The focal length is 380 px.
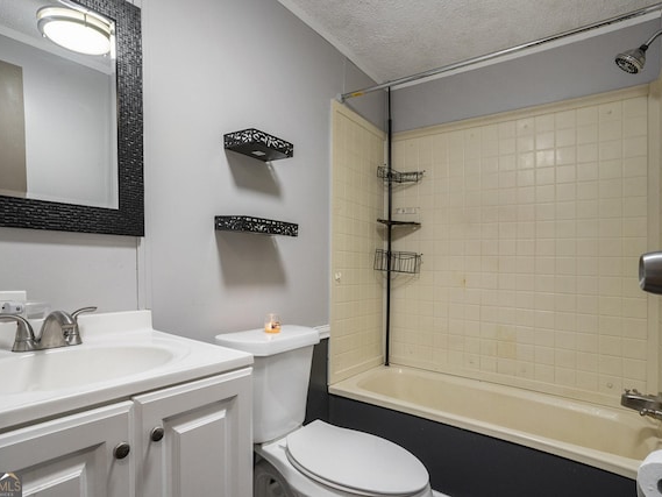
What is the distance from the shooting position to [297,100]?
79.5 inches

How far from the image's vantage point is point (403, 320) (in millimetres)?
2718

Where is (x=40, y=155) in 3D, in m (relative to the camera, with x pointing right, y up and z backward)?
(-0.84, 0.27, -1.08)

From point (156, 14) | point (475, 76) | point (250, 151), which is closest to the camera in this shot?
point (156, 14)

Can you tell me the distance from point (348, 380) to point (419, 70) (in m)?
2.09

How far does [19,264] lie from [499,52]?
2.05 m

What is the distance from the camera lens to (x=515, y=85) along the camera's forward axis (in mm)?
2367

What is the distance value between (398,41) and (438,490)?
243 centimetres

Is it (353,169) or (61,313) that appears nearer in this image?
(61,313)

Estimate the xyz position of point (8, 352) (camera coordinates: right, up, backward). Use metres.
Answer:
(-0.84, -0.27, -0.97)

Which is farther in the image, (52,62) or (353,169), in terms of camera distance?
(353,169)

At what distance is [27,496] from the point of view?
24.5 inches

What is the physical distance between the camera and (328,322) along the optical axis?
221cm

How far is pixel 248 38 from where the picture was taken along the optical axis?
1.72 m

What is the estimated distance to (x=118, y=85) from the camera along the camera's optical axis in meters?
1.22

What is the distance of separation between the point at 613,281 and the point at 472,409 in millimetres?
1050

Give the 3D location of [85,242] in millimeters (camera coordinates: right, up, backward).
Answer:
(-757, 18, -1156)

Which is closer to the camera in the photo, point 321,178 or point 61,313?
point 61,313

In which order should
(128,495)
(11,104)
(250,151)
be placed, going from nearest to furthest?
(128,495) → (11,104) → (250,151)

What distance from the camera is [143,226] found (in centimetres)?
129

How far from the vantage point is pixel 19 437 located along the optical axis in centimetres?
62

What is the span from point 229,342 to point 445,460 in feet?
3.97

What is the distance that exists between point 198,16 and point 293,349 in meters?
1.37
